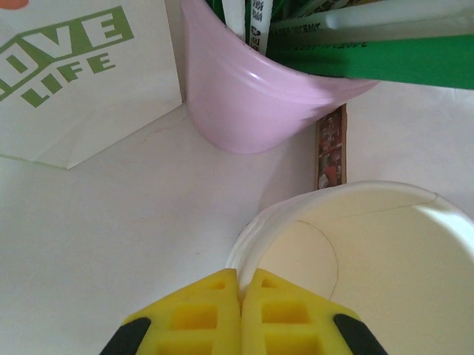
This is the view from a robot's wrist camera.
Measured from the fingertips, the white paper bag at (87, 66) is 12.2 centimetres away.
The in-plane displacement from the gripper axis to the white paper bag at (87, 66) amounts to 7.3 centimetres left and 6.0 centimetres up.
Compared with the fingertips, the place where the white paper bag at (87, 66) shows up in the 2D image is higher.
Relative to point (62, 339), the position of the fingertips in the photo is higher.
